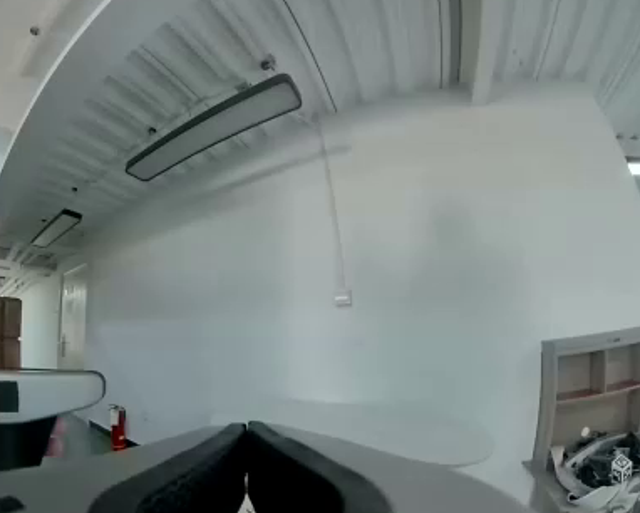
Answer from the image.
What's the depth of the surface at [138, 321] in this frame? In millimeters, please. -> about 1809 mm
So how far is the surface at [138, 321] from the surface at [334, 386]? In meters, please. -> about 1.780 m
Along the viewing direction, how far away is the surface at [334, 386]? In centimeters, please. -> about 130.3 cm
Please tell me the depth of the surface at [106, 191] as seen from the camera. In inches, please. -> about 77.5 in
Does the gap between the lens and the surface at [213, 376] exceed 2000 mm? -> no
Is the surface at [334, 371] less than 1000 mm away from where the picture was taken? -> no
